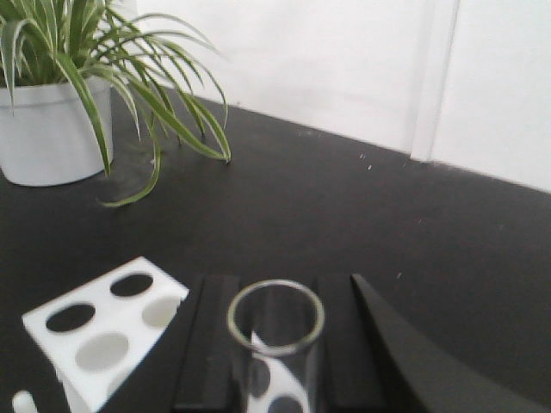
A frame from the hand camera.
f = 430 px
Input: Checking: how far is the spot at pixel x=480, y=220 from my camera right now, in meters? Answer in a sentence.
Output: The spot at pixel x=480, y=220 has a depth from the camera of 0.482 meters.
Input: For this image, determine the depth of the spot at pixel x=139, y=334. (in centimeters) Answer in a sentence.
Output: From where the picture was taken, the spot at pixel x=139, y=334 is about 21.0 centimeters away.
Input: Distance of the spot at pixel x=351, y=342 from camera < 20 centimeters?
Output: Yes.
